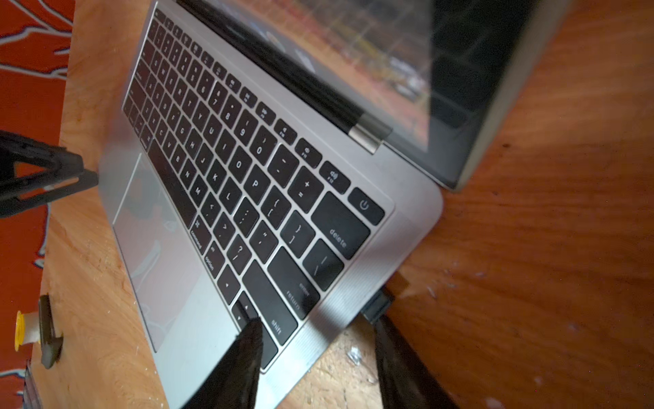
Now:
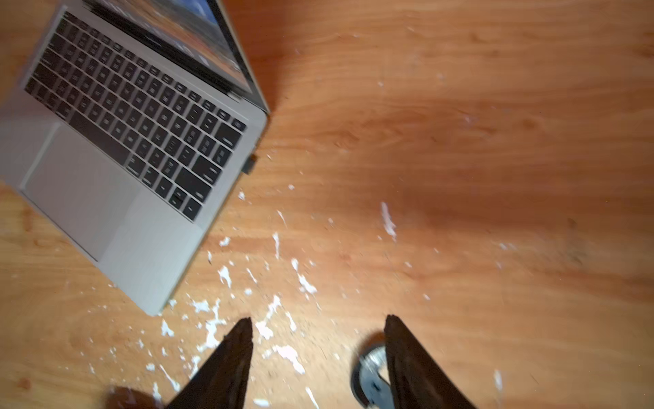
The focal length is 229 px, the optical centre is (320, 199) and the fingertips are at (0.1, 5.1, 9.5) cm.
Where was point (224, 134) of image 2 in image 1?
[333, 219]
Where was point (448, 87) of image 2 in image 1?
out of view
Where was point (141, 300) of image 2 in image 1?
out of view
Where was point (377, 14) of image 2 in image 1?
out of view
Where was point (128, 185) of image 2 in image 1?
[191, 259]
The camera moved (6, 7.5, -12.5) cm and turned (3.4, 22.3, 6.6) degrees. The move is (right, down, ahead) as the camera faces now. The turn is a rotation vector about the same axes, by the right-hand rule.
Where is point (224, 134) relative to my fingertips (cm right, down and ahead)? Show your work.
Same point in image 1: (333, 219)
Lens distortion: small
With the camera's turn undone = (333, 219) rotated by (-3.4, -22.3, -6.6) degrees = (244, 238)
Parallax in y = 238 - 134 = 104 px
Pixels from centre = 238 - 199 = 39 px
Depth = (focal length * move down - pixels from centre * move ahead) / parallax = (229 * 7.5 - 39 * (-12.5)) / 104 = (1717.5 - (-487.5)) / 104 = 2205 / 104 = 21.2 cm
Right of the camera ≈ -8.9 cm
Down from the camera ≈ -5.7 cm
From the fingertips = (right, down, depth) - fingertips = (-8.9, -5.7, 21.2) - (0.1, 5.1, 9.5) = (-9.0, -10.8, 11.7) cm
Between the fingers? no
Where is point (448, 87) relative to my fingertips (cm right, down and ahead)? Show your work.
Same point in image 1: out of view, so can't triangulate
Depth by eye ≈ 20.0 cm
Right of the camera ≈ 11.3 cm
Down from the camera ≈ -9.2 cm
From the fingertips = (right, down, depth) - fingertips = (11.3, -9.2, 20.0) - (0.1, 5.1, 9.5) = (11.2, -14.3, 10.5) cm
Between the fingers? no
